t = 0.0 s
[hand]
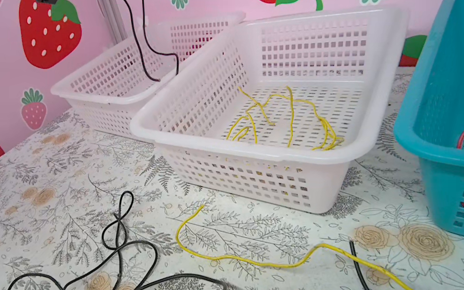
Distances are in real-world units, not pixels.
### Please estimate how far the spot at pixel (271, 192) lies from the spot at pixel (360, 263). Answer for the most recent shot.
3.8in

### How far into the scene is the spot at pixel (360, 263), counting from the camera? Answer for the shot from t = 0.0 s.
12.2in

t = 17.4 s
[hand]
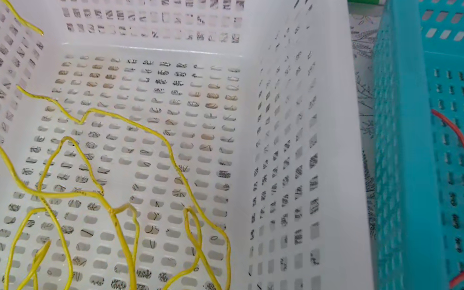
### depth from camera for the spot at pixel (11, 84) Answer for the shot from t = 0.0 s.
25.8in

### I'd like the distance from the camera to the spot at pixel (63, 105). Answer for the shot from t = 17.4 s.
10.1in

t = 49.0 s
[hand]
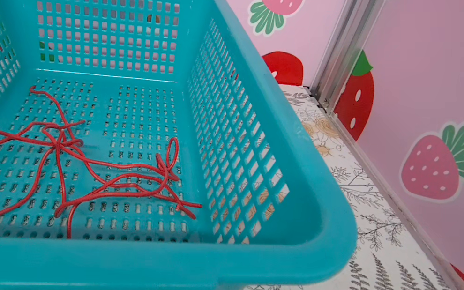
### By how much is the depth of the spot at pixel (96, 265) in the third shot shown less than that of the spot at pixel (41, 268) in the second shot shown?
4.2in

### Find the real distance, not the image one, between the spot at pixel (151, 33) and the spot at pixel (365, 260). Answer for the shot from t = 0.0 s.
25.4in

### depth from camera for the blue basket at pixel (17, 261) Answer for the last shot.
3.3in

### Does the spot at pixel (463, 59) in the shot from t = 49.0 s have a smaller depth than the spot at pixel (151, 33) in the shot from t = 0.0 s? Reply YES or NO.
YES

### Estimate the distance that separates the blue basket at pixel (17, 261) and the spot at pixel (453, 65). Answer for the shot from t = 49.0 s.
15.8in

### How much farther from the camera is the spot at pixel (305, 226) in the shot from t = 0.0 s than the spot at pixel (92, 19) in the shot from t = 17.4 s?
3.3in

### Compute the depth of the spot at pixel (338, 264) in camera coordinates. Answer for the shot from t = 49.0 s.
4.7in

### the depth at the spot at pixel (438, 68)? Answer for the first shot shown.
14.8in

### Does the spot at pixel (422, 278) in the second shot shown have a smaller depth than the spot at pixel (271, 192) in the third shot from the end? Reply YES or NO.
YES

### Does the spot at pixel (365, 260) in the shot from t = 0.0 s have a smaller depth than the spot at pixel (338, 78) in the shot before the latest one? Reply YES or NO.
NO

